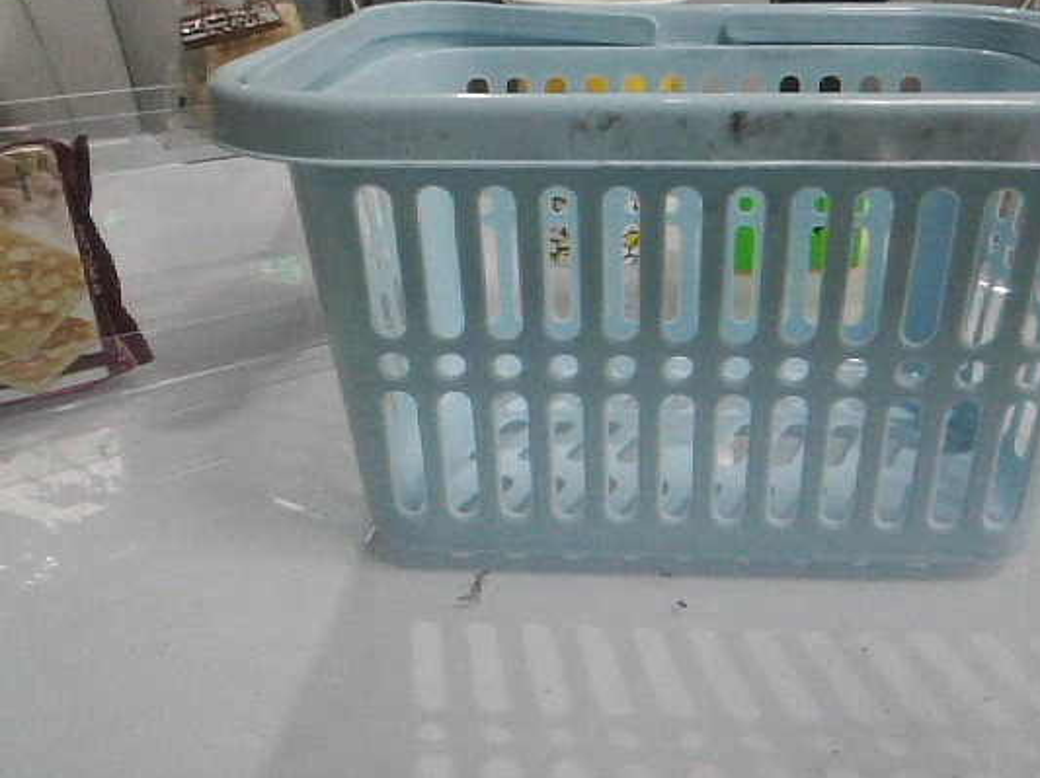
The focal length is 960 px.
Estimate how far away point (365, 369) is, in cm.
32.5
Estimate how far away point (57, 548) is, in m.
0.375
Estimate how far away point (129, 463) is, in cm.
43.3
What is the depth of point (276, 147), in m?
0.272
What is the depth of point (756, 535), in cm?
34.7
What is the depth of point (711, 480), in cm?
33.7
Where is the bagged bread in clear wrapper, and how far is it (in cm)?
(215, 32), 54.5 cm
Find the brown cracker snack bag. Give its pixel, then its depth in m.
(65, 314), 0.471 m
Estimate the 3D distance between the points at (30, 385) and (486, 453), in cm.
27.3
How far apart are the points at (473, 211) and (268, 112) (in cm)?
6.4
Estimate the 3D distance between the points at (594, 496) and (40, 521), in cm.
23.4
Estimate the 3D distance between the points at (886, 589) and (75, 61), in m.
1.607
